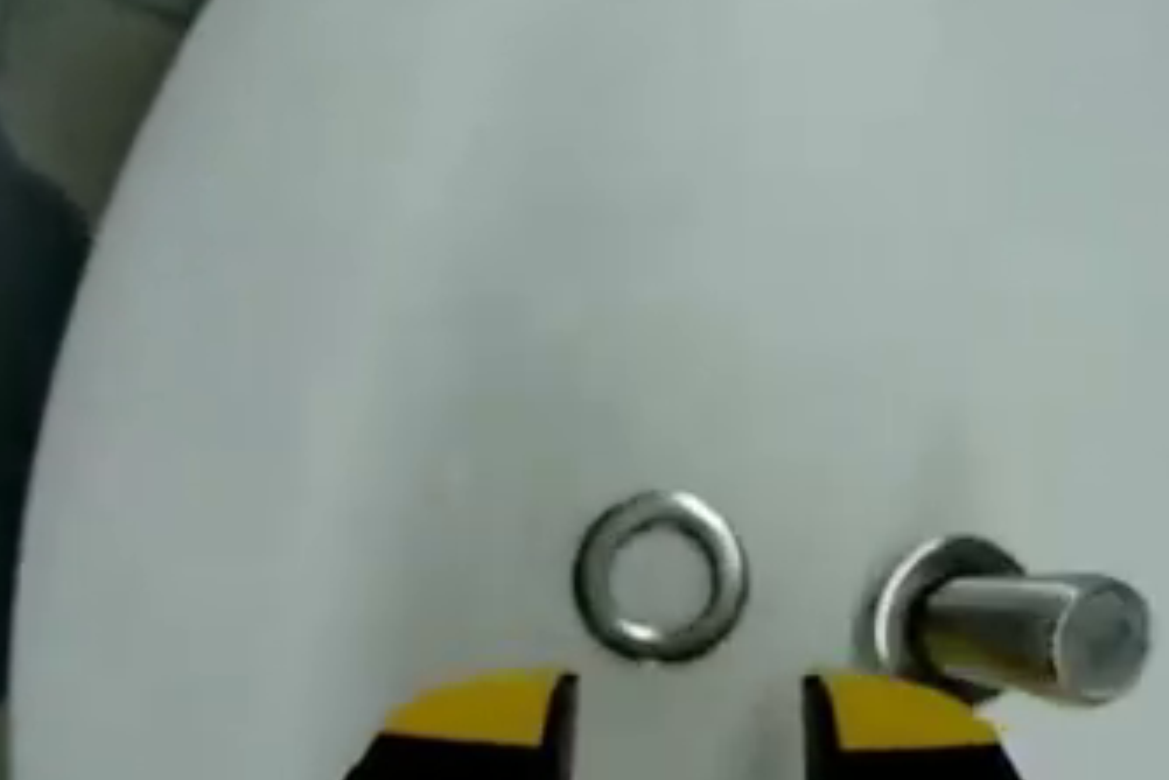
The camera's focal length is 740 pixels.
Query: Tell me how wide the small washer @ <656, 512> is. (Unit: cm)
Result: Around 3.5 cm across.
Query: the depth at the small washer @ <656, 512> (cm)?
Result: About 15.0 cm from the camera.
